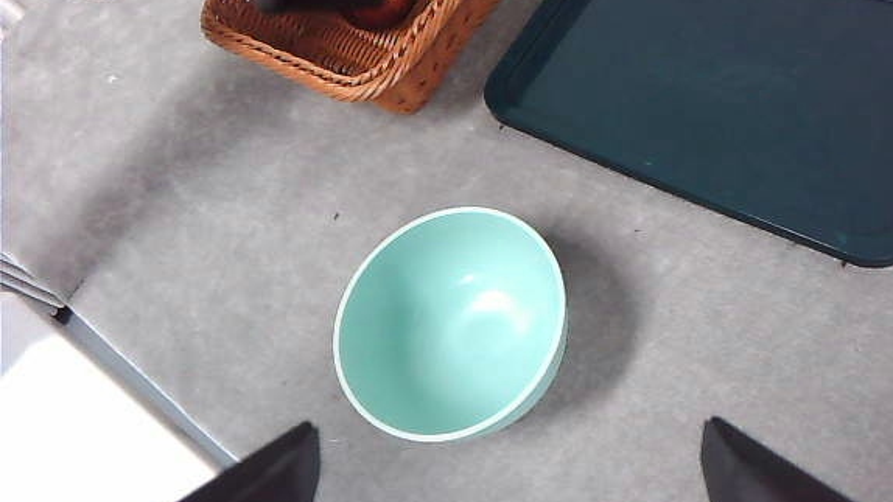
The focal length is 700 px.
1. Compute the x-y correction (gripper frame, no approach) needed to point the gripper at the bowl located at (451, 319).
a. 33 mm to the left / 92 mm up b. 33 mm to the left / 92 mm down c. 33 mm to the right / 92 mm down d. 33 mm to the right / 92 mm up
b
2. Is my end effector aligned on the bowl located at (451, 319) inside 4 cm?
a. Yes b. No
b
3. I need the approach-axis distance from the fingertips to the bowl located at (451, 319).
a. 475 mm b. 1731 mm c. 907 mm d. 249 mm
d
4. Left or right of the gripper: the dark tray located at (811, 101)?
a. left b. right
b
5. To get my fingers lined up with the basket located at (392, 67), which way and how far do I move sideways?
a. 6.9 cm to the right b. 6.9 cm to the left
b
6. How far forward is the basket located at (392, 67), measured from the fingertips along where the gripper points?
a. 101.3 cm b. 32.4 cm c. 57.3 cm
b
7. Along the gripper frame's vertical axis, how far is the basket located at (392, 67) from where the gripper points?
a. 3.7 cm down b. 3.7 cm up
b
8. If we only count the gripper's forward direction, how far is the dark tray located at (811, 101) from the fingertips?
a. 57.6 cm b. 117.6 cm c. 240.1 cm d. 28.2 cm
d
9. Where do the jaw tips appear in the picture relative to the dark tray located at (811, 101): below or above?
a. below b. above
a
